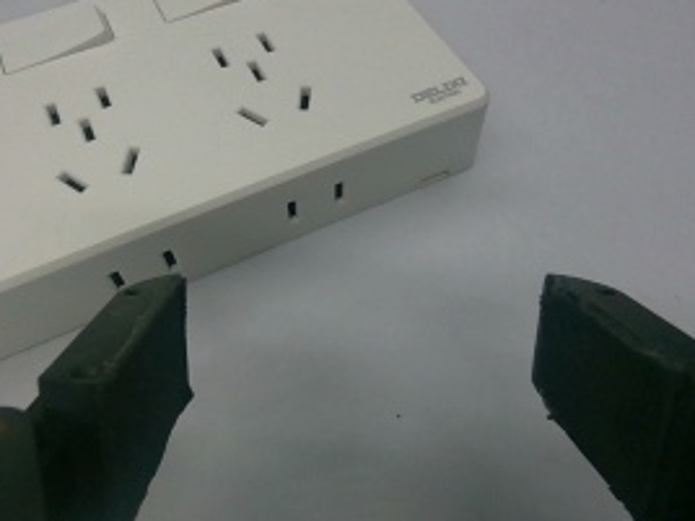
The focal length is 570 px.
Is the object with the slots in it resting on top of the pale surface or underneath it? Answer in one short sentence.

It is resting on top of the pale surface.

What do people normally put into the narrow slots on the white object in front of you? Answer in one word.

Plugs

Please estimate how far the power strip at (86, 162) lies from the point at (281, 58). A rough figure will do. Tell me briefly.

Around 6 cm, point to point.

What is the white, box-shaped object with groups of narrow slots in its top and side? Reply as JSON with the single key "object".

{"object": "power strip"}

